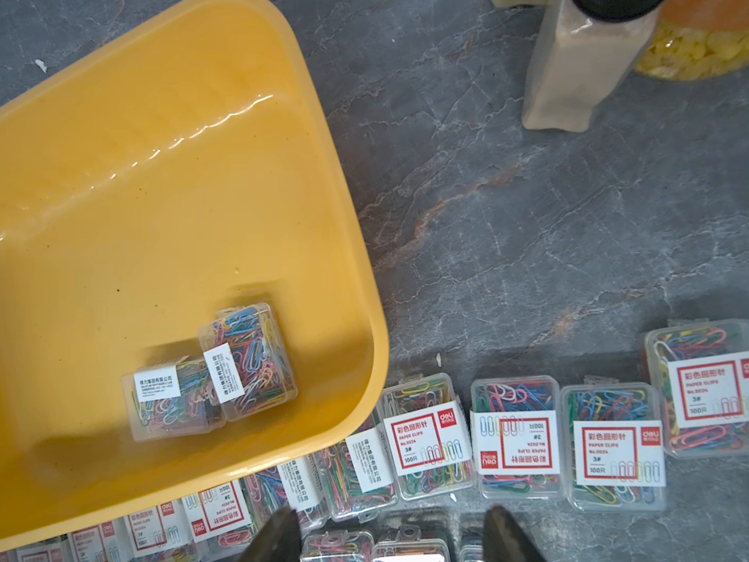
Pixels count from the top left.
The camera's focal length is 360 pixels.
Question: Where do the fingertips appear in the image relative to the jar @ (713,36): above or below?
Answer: below

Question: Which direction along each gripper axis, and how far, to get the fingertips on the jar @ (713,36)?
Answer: right: 16.3 cm, up: 12.7 cm, forward: 16.3 cm

